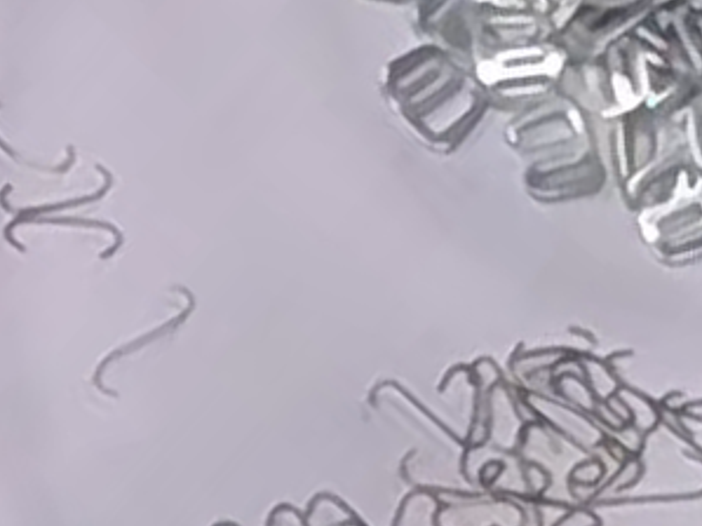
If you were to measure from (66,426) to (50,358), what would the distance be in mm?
21

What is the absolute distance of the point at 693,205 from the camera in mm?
546

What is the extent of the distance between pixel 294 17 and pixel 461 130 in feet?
0.21

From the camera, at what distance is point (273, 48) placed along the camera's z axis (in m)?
0.56

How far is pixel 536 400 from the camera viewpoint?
517mm

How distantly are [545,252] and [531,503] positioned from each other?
0.262 feet

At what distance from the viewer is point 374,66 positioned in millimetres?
560

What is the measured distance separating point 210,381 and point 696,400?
142 mm

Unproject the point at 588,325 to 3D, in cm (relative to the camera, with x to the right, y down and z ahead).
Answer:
(7.0, 1.8, 52.7)

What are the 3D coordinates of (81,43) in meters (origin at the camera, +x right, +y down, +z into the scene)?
(-0.085, -0.069, 0.556)

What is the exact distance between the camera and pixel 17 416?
1.642 feet

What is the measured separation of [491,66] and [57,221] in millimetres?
145

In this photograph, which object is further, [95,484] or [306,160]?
[306,160]

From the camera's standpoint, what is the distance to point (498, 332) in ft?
1.72

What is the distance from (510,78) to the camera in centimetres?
56.1

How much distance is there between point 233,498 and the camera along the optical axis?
19.53 inches

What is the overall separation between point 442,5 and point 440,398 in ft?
0.44

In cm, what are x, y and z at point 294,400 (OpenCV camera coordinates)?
(-1.6, 4.0, 51.1)

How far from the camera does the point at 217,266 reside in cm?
52.7
